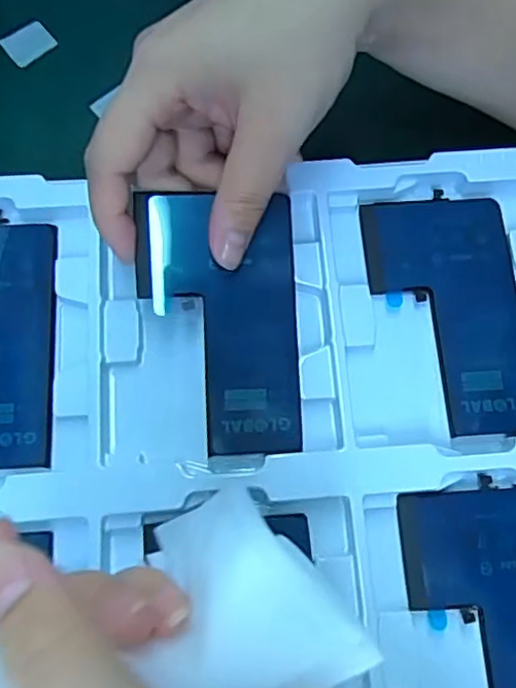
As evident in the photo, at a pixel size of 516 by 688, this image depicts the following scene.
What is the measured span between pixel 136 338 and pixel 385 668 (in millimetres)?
164

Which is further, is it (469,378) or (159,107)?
(469,378)

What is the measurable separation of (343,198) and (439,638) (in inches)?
7.44

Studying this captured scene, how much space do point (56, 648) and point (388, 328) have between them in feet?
0.631

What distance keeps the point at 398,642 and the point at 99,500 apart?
0.127 meters

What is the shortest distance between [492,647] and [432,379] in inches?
4.21

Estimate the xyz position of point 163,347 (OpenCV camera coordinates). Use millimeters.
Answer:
(-41, 1, 266)

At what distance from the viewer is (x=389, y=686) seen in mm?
231

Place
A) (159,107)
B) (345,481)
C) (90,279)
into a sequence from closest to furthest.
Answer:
(159,107) < (345,481) < (90,279)

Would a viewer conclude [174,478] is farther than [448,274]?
No

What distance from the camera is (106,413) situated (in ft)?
0.854

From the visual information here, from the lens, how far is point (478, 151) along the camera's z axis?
0.936 ft

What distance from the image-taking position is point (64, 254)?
0.279m

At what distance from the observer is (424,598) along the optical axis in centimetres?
24.2

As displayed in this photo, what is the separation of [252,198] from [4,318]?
0.121 m

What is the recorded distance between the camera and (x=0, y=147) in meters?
0.326

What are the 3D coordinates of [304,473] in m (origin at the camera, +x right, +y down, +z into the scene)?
(0.019, 0.052, 0.249)

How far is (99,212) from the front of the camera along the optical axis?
0.780 ft

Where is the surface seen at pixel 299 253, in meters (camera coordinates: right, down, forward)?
(0.019, -0.041, 0.280)

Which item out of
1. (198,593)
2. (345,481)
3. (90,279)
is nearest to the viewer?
(198,593)

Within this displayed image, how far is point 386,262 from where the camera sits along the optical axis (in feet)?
0.921

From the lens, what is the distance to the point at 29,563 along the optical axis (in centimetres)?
13.9

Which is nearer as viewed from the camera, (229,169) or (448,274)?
(229,169)
